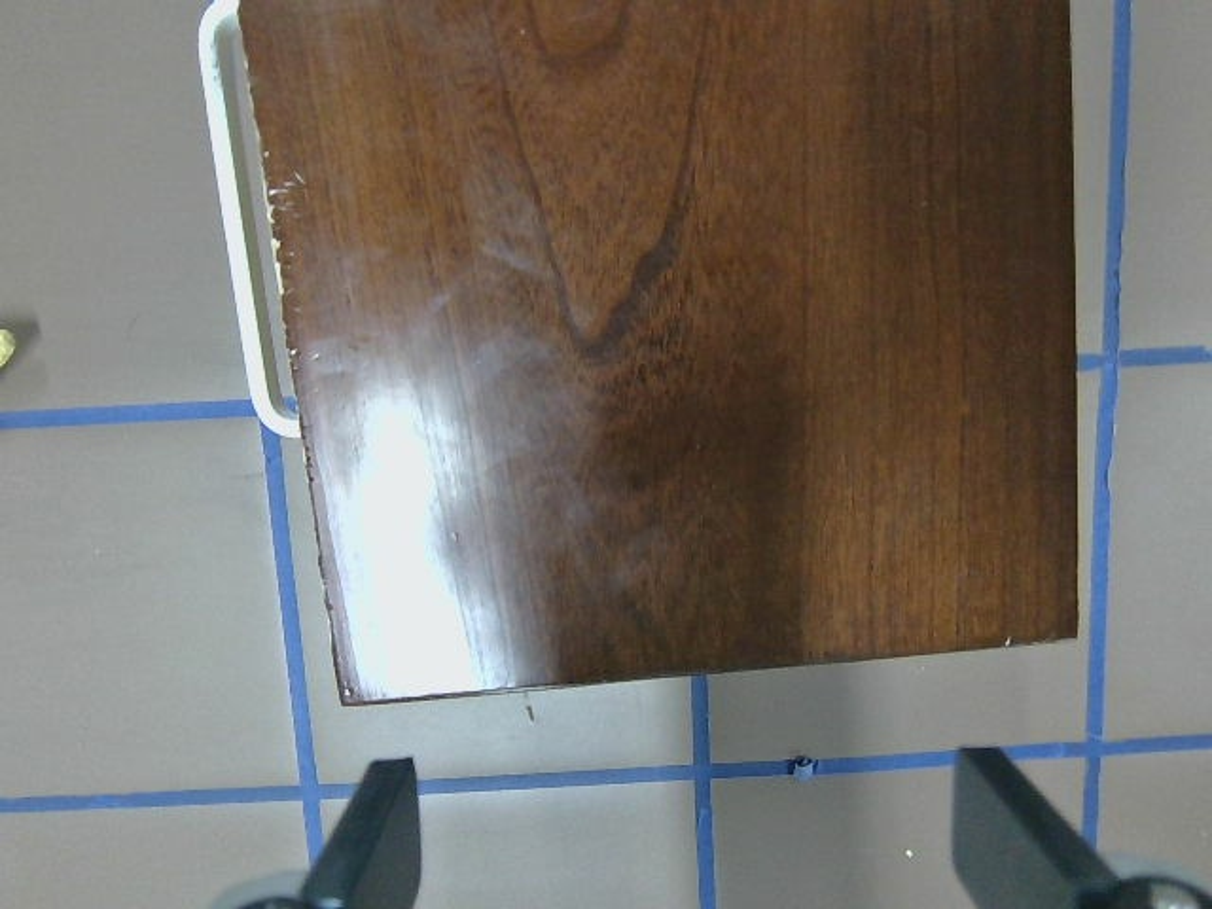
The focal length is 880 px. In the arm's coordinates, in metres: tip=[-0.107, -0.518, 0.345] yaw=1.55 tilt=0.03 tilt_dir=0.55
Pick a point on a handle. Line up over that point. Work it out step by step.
Handle: pixel (258, 368)
Spot straight below the gripper: (644, 569)
Gap right in the picture ≈ -0.147 m
Gap up in the picture ≈ 0.070 m
Picture right, in the arm's axes = (cos(yaw), sin(yaw)) = (cos(1.55), sin(1.55)) = (0.021, 1.000)
Picture up, in the arm's axes = (-sin(yaw), cos(yaw)) = (-1.000, 0.021)
Move = gap right × picture right + gap up × picture up = -0.147 × (0.021, 1.000) + 0.070 × (-1.000, 0.021) = (-0.073, -0.146) m
Goal = tip + move = (-0.107, -0.518) + (-0.073, -0.146) = (-0.180, -0.664) m
Length of the move = √((-0.073)² + (-0.146)²) = 0.163 m
Lined up before moving (within 0.02 m)? 0.163 ≥ 0.02, so no
